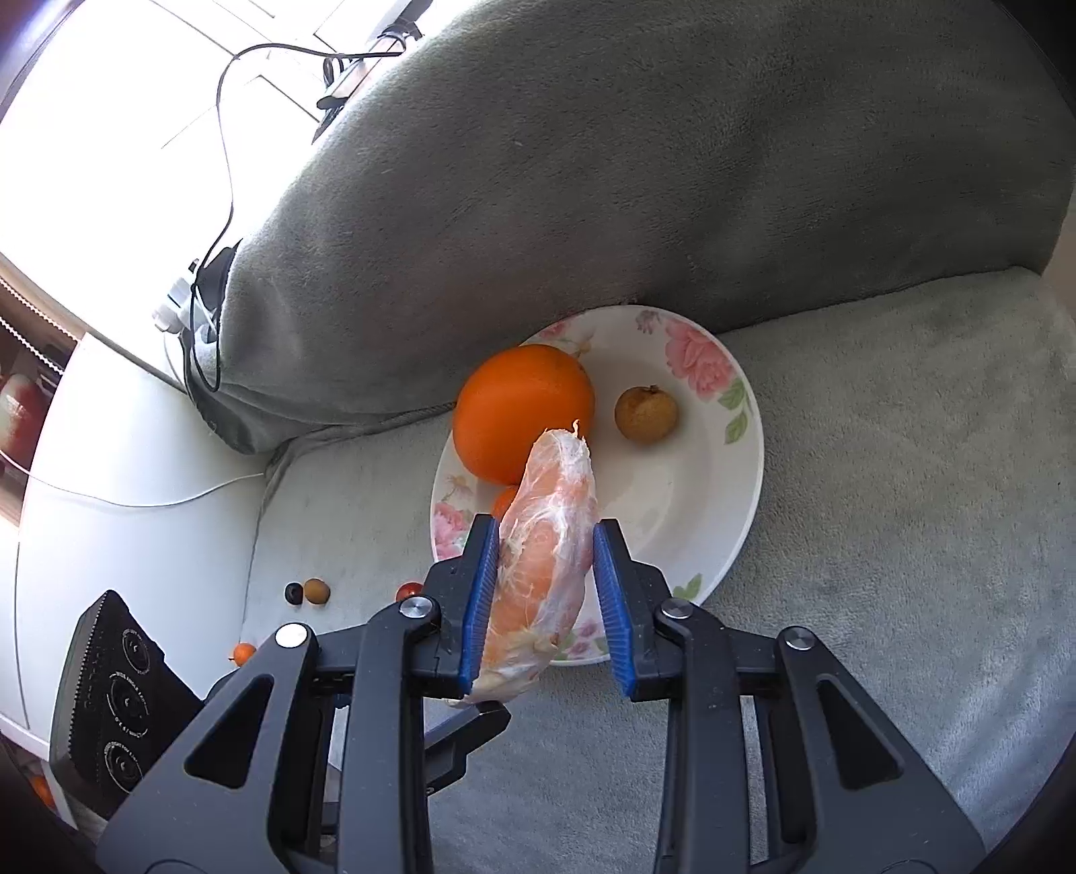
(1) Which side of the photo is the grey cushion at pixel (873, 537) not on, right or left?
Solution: left
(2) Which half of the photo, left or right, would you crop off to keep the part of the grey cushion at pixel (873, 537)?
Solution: left
